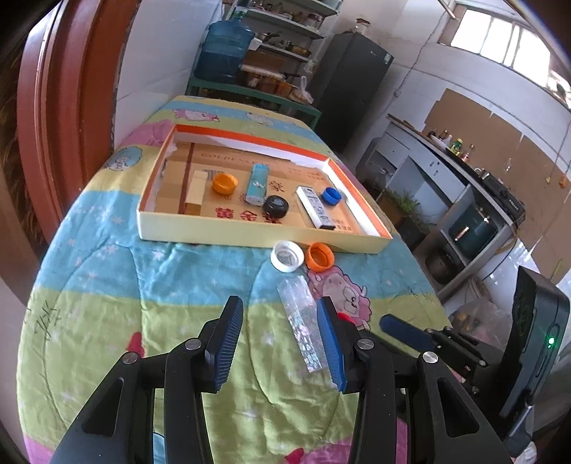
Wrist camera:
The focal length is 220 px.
Range to pixel [115, 187] in metres? Answer in JSON.
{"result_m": 0.20}
Range to pixel [398, 175] in metres? Answer in JSON.
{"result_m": 1.38}
Would you say pixel [162, 253] or pixel [364, 117] is farther from the camera? Answer in JSON.
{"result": "pixel [364, 117]"}
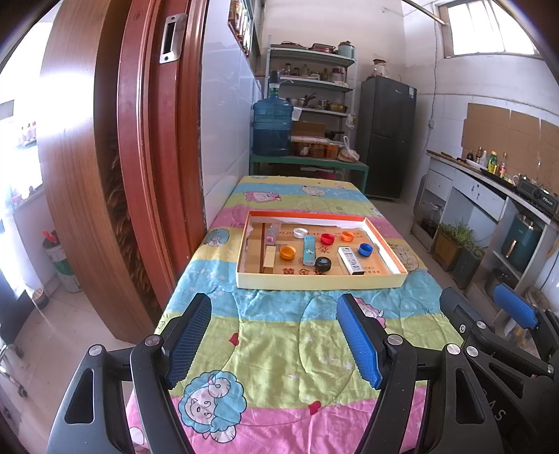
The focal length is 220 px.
Range to pixel [335, 136] in metres? Answer in JSON.
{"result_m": 2.26}
Range to pixel [280, 54] in metres? Answer in JSON.
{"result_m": 1.81}
Would you say pixel [101, 175] or pixel [230, 220] is farther from the camera? Answer in JSON.
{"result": "pixel [230, 220]"}
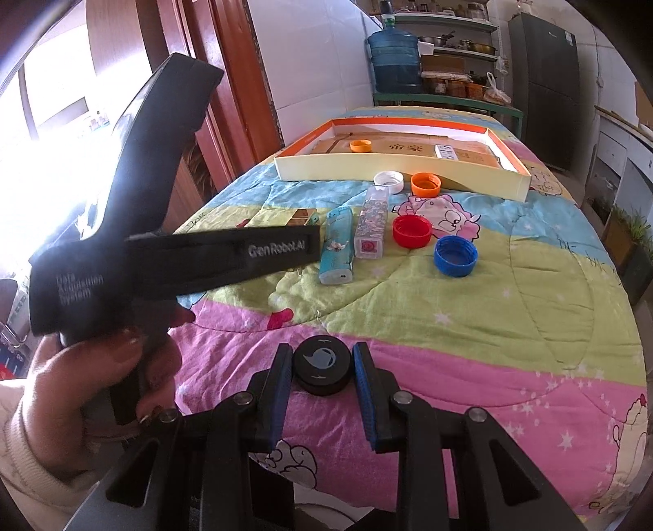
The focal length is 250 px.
Range to pixel [154, 371] in metres? Answer in JSON.
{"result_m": 0.09}
Range to pixel [304, 277] in metres? Answer in JSON.
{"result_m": 0.18}
Would you say pixel [441, 206] or pixel [301, 337] is farther from the camera? Answer in JSON.
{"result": "pixel [441, 206]"}
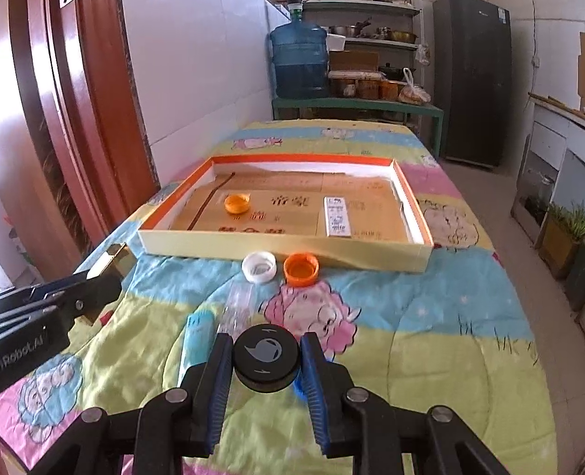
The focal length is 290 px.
Range to pixel [121, 392] in metres? Answer in JSON.
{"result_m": 0.16}
Range to pixel [311, 110] in metres? Answer in JSON.
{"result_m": 2.03}
Would you say pixel [234, 105] or pixel [348, 57] is farther from the camera? Answer in JSON.
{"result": "pixel [348, 57]"}
